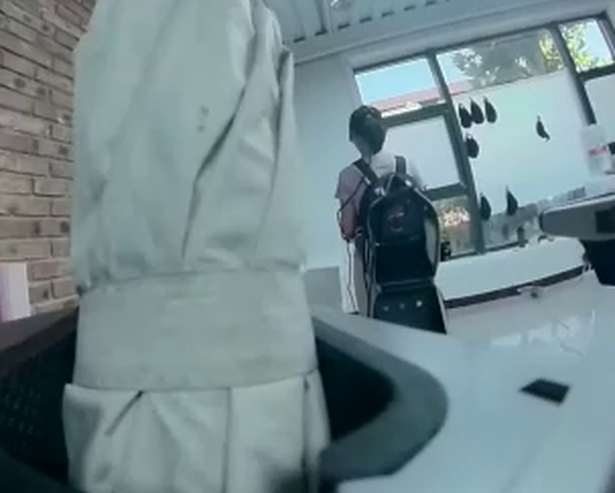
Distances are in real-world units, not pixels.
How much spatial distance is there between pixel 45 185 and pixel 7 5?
58.1 centimetres

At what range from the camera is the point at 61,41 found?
24.45 inches

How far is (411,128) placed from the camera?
3272mm

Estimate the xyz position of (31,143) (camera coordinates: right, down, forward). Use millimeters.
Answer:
(-725, -242, 565)

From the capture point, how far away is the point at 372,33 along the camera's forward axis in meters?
2.855

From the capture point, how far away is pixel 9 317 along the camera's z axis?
1.165 ft

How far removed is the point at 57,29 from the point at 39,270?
81.1cm

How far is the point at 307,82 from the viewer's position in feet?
9.999

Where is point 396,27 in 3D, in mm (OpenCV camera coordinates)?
(1103, -2136, 2826)

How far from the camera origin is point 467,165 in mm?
3252

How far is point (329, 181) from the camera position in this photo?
3.167 metres

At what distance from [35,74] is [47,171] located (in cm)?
31.1

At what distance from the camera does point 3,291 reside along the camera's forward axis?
347 millimetres

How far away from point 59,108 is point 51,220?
363 millimetres
